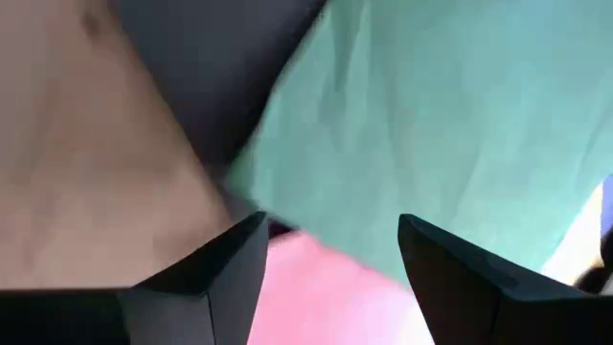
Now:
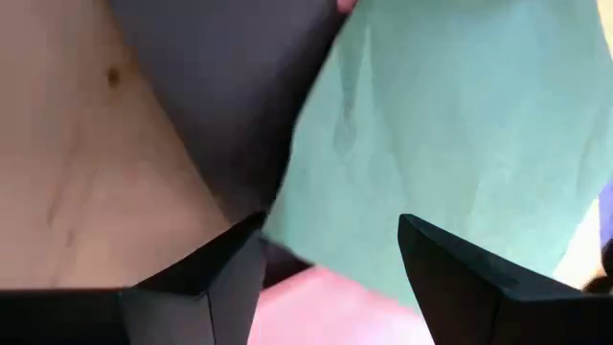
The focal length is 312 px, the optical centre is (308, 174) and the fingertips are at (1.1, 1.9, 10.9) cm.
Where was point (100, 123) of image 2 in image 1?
[77, 79]
